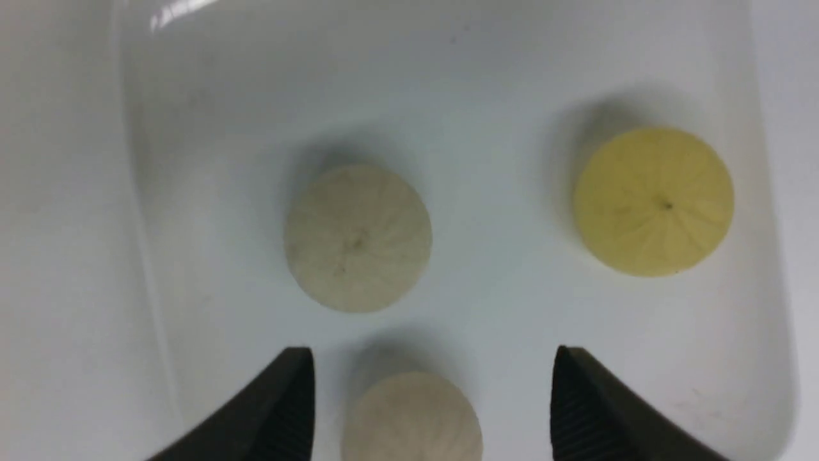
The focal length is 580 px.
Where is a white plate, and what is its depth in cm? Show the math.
Location: (464, 91)
Edges: (147, 230), (775, 229)
Size in pixels = √((775 - 147)² + (230 - 229)²) = 628 px
Real size ≈ 26.1 cm
Distance = focal length · real size / size in pixels = 580 · 26.1 / 628 = 24.1 cm
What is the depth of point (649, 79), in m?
0.241
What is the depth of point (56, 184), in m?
0.220
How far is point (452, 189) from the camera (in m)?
0.235
